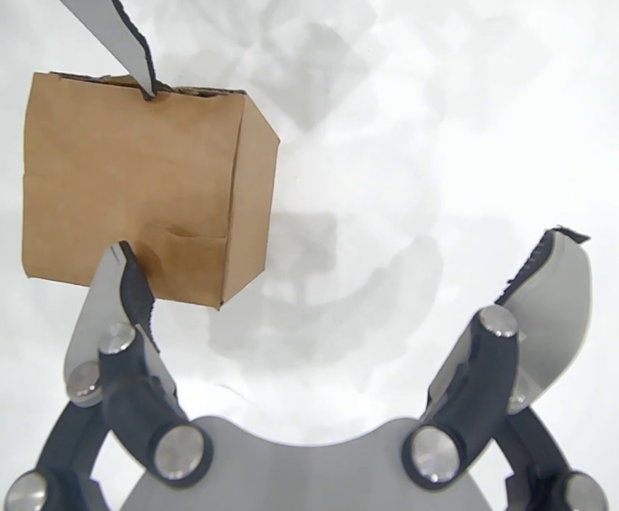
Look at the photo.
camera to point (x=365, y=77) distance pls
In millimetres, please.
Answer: Maybe 189 millimetres.
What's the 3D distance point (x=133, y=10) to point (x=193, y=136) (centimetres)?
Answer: Roughly 14.8 centimetres in a straight line.
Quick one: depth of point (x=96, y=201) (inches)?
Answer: It's roughly 4.8 inches from the lens.
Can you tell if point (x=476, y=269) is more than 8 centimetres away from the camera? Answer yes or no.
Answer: yes
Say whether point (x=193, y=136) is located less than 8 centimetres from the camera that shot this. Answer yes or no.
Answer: no
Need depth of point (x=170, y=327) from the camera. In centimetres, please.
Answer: Roughly 21.9 centimetres from the viewpoint.
